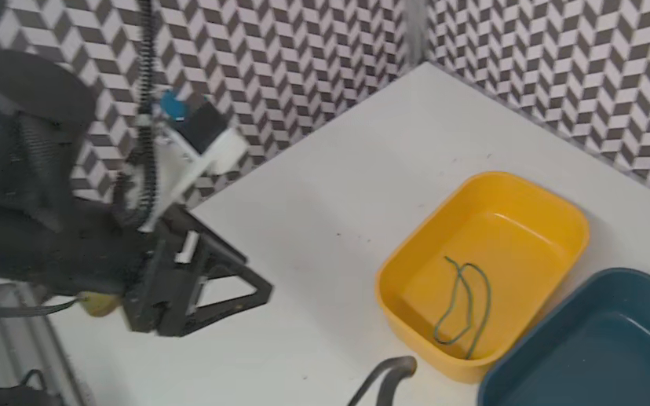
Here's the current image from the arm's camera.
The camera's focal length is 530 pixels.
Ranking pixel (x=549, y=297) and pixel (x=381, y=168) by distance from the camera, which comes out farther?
Pixel (x=381, y=168).

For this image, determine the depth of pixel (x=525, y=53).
0.774 metres.

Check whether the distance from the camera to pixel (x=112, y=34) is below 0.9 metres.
Yes.

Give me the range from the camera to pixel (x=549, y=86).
0.762 metres.

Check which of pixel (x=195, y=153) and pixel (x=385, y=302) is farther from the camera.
Pixel (x=385, y=302).

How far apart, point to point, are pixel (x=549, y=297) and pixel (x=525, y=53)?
0.365 metres.

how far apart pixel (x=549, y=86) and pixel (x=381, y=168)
0.273 metres.

